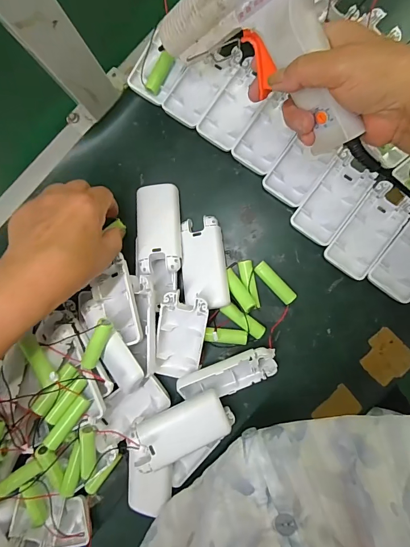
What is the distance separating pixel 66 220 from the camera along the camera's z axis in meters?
0.269

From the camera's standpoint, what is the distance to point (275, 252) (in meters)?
0.355

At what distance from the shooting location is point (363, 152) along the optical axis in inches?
10.91

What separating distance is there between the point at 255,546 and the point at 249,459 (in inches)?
2.10

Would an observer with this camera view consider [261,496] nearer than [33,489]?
Yes

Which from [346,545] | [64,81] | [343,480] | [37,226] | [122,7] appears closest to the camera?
[346,545]

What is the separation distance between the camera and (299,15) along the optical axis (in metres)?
0.235

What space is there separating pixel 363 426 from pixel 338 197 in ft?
0.697

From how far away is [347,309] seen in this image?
35.3 cm

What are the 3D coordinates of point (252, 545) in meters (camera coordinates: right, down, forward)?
(0.029, 0.170, 0.222)

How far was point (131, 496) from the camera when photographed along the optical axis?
0.359 m

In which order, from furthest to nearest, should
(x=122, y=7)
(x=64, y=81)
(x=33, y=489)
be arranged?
1. (x=122, y=7)
2. (x=33, y=489)
3. (x=64, y=81)

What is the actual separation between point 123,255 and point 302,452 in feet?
0.766

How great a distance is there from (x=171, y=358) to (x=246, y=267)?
0.401 feet

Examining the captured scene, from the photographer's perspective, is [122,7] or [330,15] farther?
[122,7]

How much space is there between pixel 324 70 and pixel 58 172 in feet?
0.935

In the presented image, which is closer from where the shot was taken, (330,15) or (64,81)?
(64,81)

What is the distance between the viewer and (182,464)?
0.359 meters

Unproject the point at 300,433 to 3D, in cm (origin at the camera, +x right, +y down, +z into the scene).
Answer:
(7.4, 12.3, 27.2)

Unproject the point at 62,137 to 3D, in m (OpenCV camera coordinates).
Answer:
(-0.163, -0.155, 0.383)

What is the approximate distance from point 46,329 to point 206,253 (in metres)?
0.172

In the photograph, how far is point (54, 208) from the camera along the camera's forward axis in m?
0.274

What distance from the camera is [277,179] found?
35.2 centimetres
